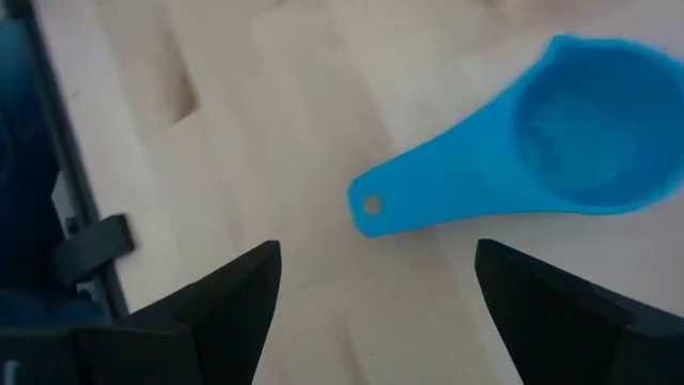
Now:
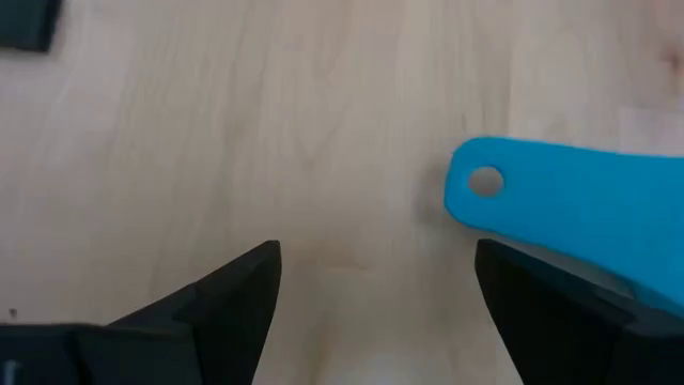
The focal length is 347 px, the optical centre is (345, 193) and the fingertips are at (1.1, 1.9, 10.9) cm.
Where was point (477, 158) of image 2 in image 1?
[362, 193]
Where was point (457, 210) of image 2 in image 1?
[366, 230]
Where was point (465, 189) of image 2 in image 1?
[365, 216]
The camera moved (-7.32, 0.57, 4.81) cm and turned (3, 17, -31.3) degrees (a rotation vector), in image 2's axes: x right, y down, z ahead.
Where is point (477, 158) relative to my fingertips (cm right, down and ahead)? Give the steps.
Same point in image 1: (362, 193)
Lens distortion: small
With the camera's turn undone = (362, 193) rotated by (-3, -17, 31.3) degrees = (255, 192)
Parallax in x = 255 − 477 = -222 px
Pixels from centre = 255 − 345 = -90 px
Depth = (focal length × move right − pixels from centre × move ahead) ÷ parallax = (347 × (-7.32) − (-90) × 4.81) ÷ (-222) = (-2540.04 − (-432.9)) ÷ (-222) = -2107.14 ÷ (-222) = 9.5 cm
Right of the camera = (x − centre x) × depth ÷ focal length = (477 − 345) × 9.5 ÷ 347 = 3.6 cm
Down from the camera = (y − centre y) × depth ÷ focal length = (158 − 193) × 9.5 ÷ 347 = -1.0 cm
Offset = (right, down, depth) − fingertips = (3.6, -1.0, 9.5) − (1.1, 1.9, 10.9) = (2.5, -2.9, -1.4) cm
Would closing now pinch that exact spot? no
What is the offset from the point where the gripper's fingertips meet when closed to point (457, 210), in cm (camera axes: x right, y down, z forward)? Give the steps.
Same point in image 1: (366, 230)
Lens distortion: small
With the camera's turn undone = (366, 230) rotated by (-3, -17, 31.3) degrees = (238, 227)
Parallax in x = 238 − 457 = -219 px
Pixels from centre = 238 − 345 = -107 px
Depth = (focal length × move right − pixels from centre × move ahead) ÷ parallax = (347 × (-7.32) − (-107) × 4.81) ÷ (-219) = (-2540.04 − (-514.67)) ÷ (-219) = -2025.37 ÷ (-219) = 9.2 cm
Right of the camera = (x − centre x) × depth ÷ focal length = (457 − 345) × 9.2 ÷ 347 = 3.0 cm
Down from the camera = (y − centre y) × depth ÷ focal length = (210 − 193) × 9.2 ÷ 347 = 0.5 cm
Offset = (right, down, depth) − fingertips = (3.0, 0.5, 9.2) − (1.1, 1.9, 10.9) = (1.9, -1.4, -1.7) cm
Would closing now pinch that exact spot? no
